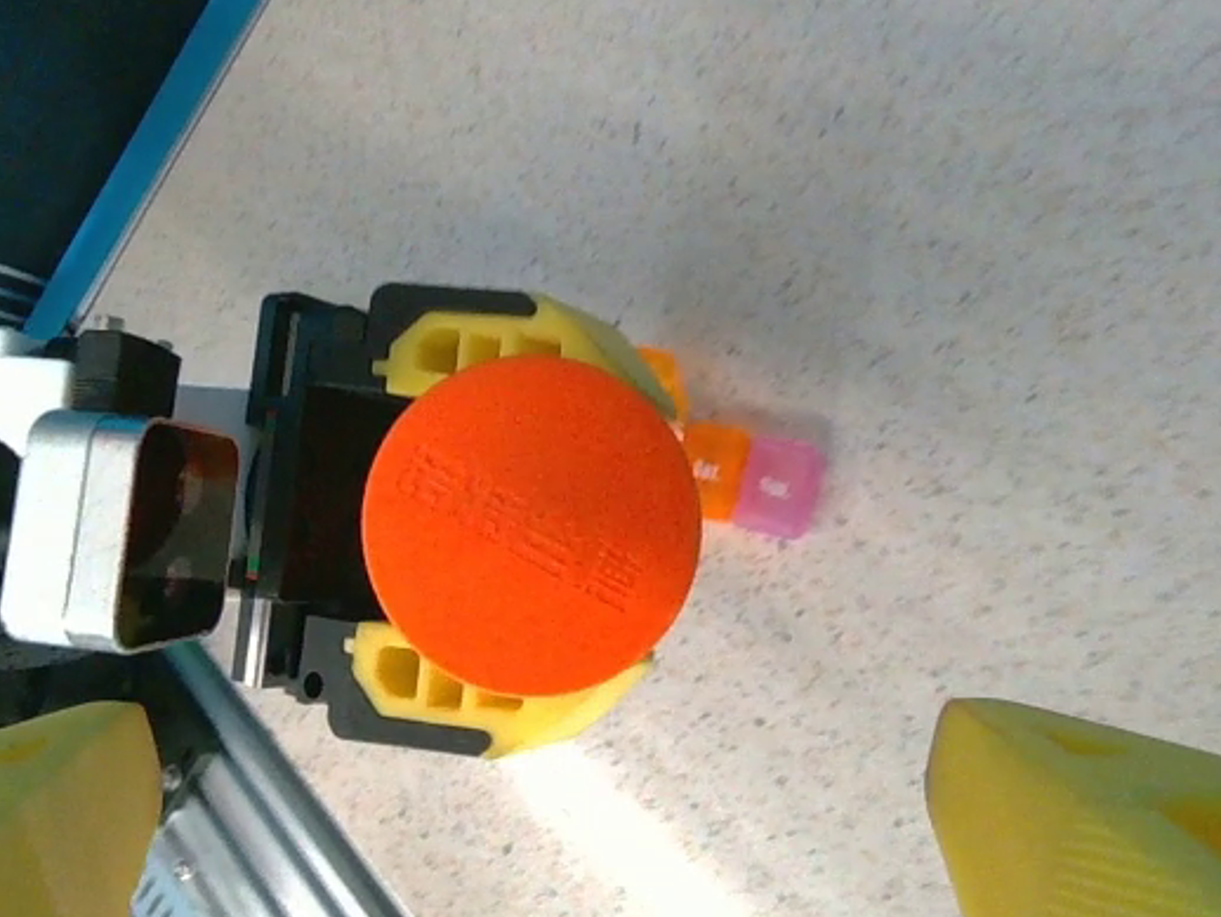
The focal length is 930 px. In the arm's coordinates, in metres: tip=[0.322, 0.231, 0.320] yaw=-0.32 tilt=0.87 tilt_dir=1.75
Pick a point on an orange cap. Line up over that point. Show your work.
Orange cap: pixel (531, 515)
Spot straight below the gripper: (940, 682)
Offset right in the image ≈ -0.017 m
Offset up in the image ≈ 0.029 m
Image right, in the arm's axes = (cos(yaw), sin(yaw)) = (cos(-0.32), sin(-0.32)) = (0.949, -0.315)
Image up, in the arm's axes = (-sin(yaw), cos(yaw)) = (0.315, 0.949)
Move = offset right × image right + offset up × image up = -0.017 × (0.949, -0.315) + 0.029 × (0.315, 0.949) = (-0.007, 0.033) m
Goal = tip + move = (0.322, 0.231) + (-0.007, 0.033) = (0.315, 0.264) m
Distance to move = √((-0.007)² + 0.033²) = 0.034 m
Lined up before the move (within 0.02 m)? 0.034 ≥ 0.02, so no
